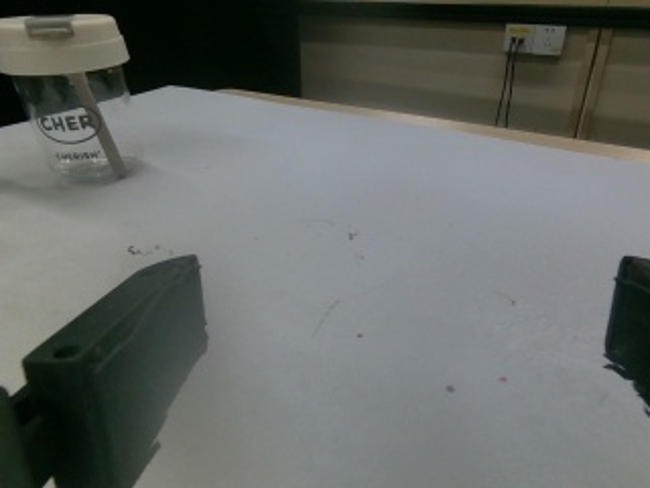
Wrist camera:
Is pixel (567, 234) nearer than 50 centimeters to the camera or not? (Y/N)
Y.
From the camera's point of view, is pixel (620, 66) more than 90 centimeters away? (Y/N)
Y.
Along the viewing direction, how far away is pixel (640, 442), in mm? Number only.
141
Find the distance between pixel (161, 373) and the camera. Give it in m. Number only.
0.075
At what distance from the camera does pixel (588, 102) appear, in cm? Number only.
126.2
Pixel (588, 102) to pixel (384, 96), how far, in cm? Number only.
67.1
